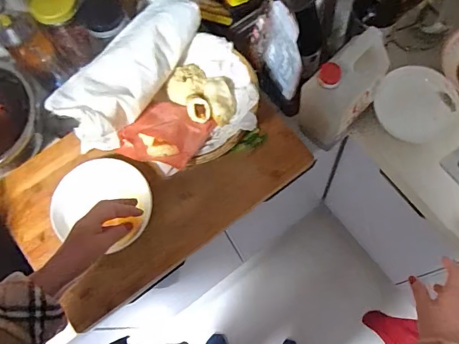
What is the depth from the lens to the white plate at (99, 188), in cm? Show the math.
Opposite edges: (49, 205), (152, 205)
Real size across the line of sight ≈ 19.9 cm
Apparent size = 152 - 49 = 103 px
Focal length ≈ 390 px
Depth = focal length * real size / apparent size = 390 * 19.9 / 103 = 75.3 cm
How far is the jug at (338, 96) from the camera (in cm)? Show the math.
Opposite edges: (383, 33), (302, 133)
Real size across the line of sight ≈ 24.6 cm
Apparent size = sqrt((383 - 302)^2 + (133 - 33)^2) = 129 px
Depth = focal length * real size / apparent size = 390 * 24.6 / 129 = 74.4 cm
